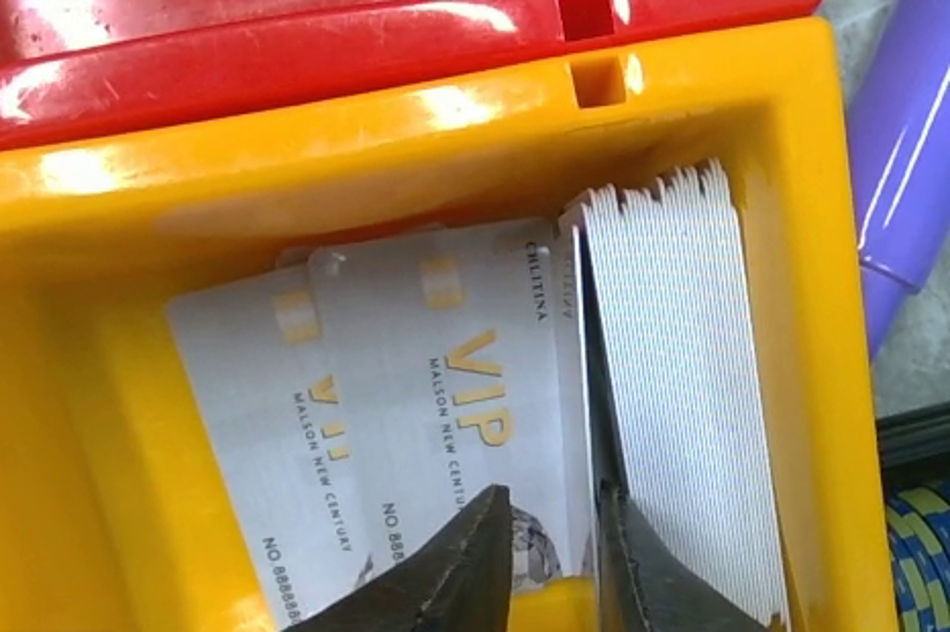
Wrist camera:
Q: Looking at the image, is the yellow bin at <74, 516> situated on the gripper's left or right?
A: left
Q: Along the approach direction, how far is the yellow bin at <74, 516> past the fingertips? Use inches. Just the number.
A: 0.4
